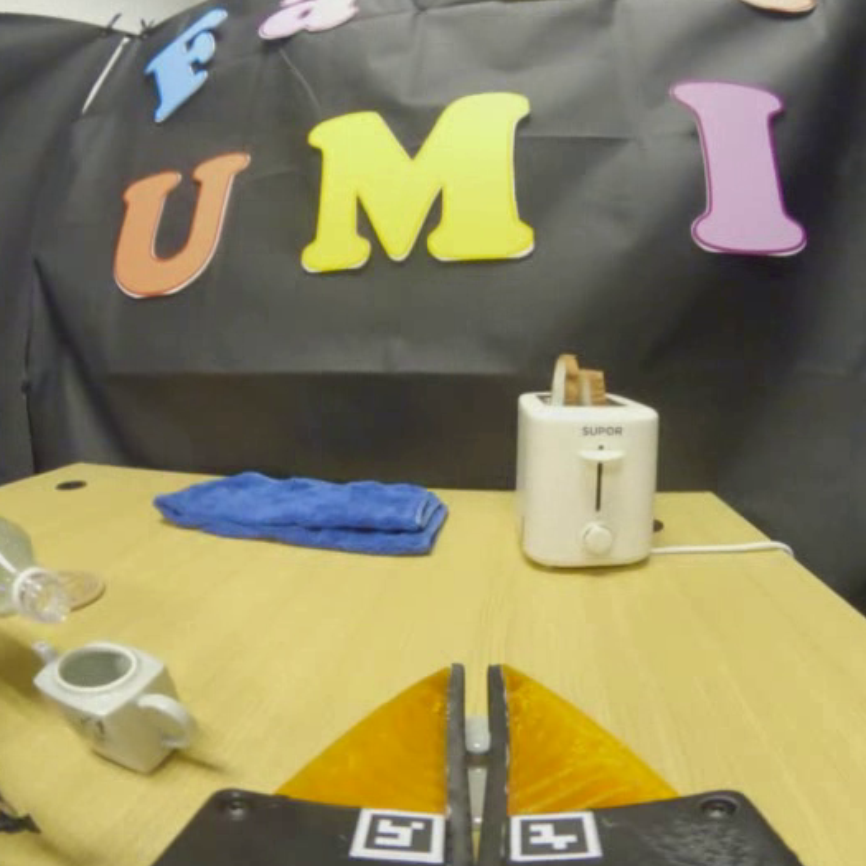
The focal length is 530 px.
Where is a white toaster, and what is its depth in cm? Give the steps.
Location: (586, 444)
Edges: (517, 472), (656, 477)
Size in pixels = √((656 - 517)² + (477 - 472)²) = 139 px
Real size ≈ 13.0 cm
Depth = focal length × real size / size in pixels = 530 × 13.0 / 139 = 49.6 cm
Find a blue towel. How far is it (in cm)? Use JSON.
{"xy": [367, 518], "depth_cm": 56.5}
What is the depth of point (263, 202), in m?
0.75
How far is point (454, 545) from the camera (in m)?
0.56
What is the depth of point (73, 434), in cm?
88.1
